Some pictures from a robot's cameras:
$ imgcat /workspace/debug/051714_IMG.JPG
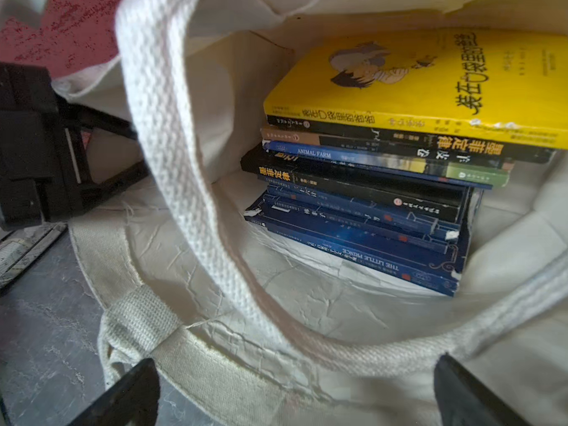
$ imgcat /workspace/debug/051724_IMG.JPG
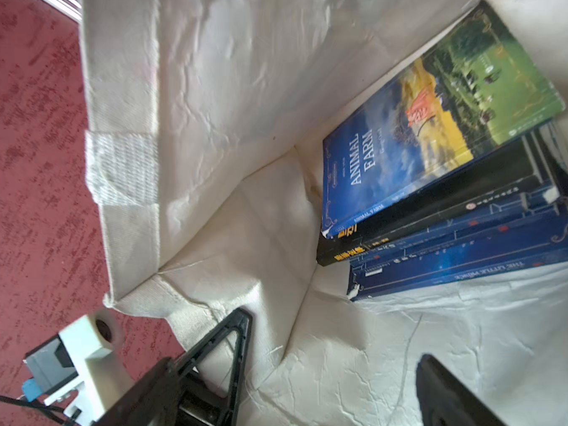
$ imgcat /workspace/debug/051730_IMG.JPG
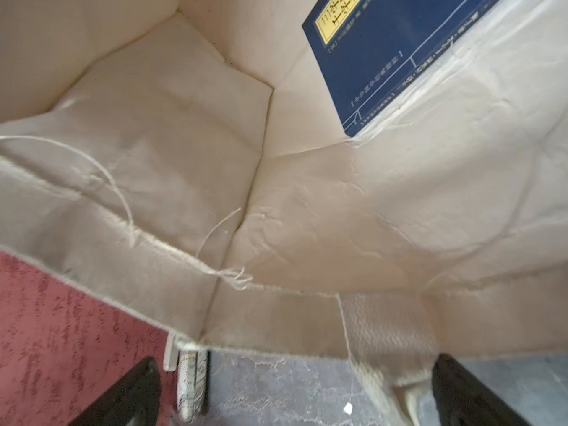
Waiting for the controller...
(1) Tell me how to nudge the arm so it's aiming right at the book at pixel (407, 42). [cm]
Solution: 7.5 cm to the right / 10.0 cm up
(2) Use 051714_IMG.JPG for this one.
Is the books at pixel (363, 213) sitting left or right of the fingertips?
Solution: right
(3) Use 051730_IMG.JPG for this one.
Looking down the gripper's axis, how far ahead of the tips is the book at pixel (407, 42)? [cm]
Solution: 15.2 cm
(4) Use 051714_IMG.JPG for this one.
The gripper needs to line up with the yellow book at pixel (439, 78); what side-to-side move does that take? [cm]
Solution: 10.7 cm to the right
